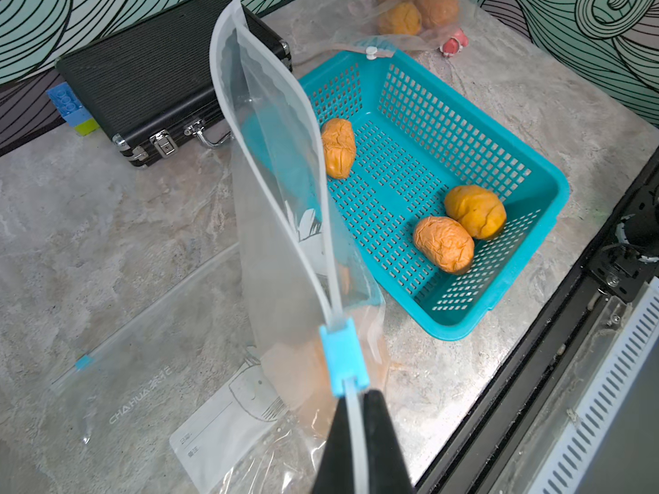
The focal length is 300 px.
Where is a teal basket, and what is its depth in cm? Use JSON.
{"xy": [431, 146], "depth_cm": 49.0}
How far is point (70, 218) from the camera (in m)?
0.438
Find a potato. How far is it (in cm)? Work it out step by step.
Position in the image: (440, 238)
Edge pixels: (422, 219), (470, 268)
Span in the image = sqrt((470 - 422)**2 + (268 - 219)**2) = 69 px
Actual span ~ 8.6 cm
Distance from the camera = focal length * actual span / span in the image = 300 * 8.6 / 69 = 37.4 cm
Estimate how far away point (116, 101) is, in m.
0.445
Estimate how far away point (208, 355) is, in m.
0.382
